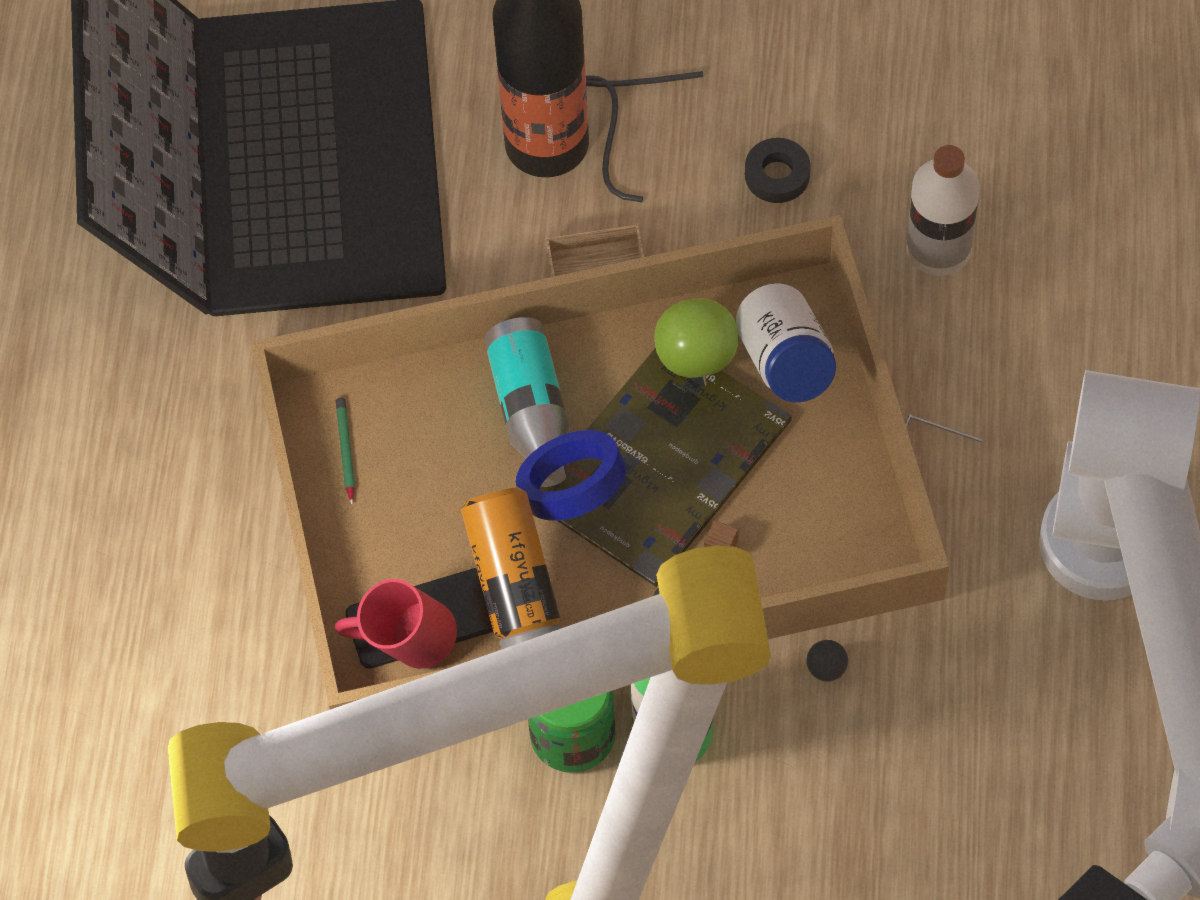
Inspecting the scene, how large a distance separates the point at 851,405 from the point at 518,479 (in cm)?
35.6

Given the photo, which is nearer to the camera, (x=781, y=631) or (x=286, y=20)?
(x=781, y=631)

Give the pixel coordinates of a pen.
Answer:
(345,447)

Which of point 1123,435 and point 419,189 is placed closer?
point 1123,435

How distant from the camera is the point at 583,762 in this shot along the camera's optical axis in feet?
10.735

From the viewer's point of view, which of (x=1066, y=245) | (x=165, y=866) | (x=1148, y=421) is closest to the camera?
(x=1148, y=421)

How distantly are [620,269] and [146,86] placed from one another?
0.523 meters

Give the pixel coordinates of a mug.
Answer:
(403, 624)

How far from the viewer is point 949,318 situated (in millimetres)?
3510

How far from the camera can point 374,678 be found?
3344 mm

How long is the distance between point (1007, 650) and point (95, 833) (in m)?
0.884

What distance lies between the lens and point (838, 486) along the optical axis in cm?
342.4

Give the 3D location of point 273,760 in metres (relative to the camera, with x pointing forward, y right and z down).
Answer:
(2.650, -0.248, 0.236)

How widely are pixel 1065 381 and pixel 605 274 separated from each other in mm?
471

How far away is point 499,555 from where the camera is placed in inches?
128.83

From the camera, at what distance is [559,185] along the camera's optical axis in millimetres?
3594

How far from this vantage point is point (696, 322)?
11.172 feet

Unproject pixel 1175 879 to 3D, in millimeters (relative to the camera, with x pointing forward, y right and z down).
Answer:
(3055, 504, 377)

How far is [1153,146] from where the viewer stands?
3596 mm
